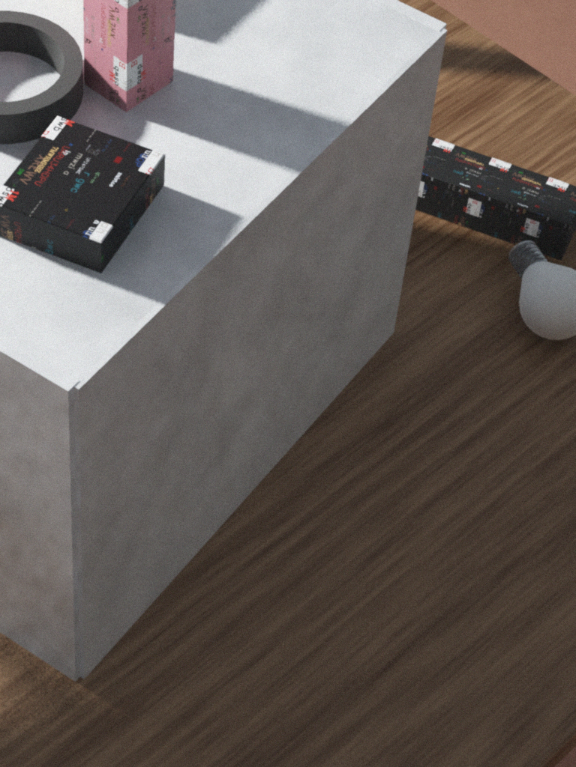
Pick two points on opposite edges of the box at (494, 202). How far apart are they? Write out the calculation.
True size ≈ 6.2 cm
Opposite edges: (484, 233), (508, 163)
Apparent size = √((508 - 484)² + (233 - 163)²) = 74 px
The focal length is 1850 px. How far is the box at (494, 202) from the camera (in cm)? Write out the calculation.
Distance from the camera = focal length × true size / apparent size = 1850 × 6.2 / 74 = 155.0 cm
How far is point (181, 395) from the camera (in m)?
1.15
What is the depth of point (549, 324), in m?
1.45
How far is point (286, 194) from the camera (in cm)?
114.0
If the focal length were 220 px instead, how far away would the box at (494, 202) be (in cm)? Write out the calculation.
Distance from the camera = focal length × true size / apparent size = 220 × 6.2 / 74 = 18.4 cm
